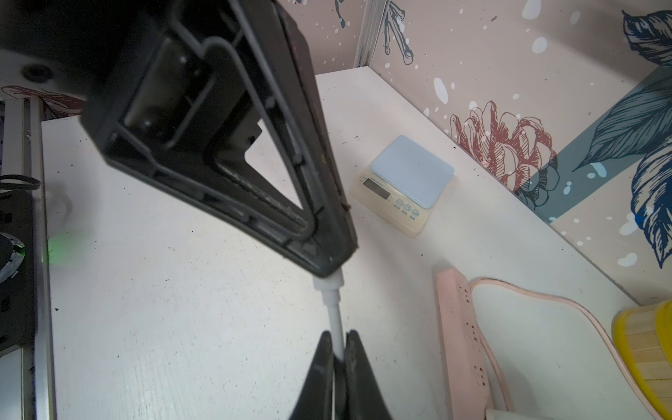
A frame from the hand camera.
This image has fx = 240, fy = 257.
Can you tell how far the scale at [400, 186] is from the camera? 0.402 m
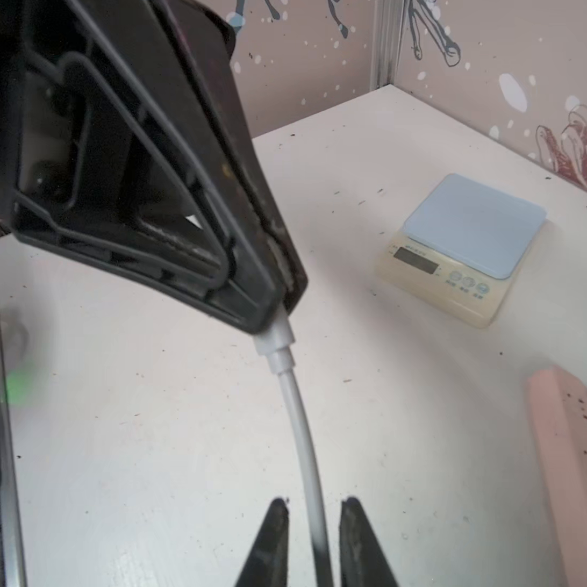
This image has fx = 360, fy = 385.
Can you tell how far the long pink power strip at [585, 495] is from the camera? 0.246 m
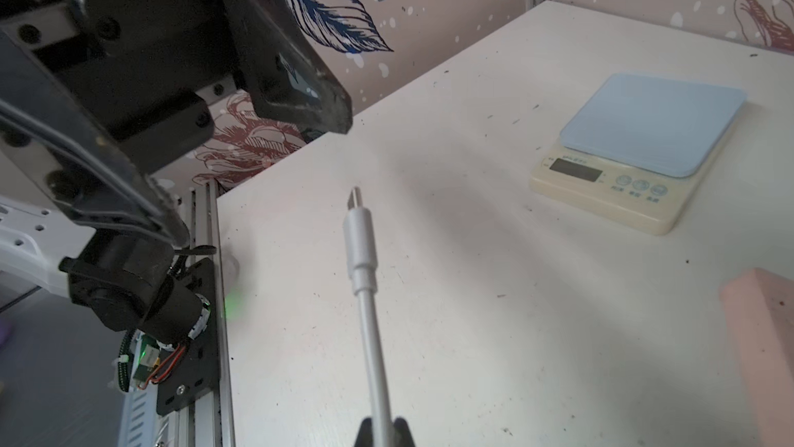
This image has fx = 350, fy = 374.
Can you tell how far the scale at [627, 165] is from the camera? 0.343 m
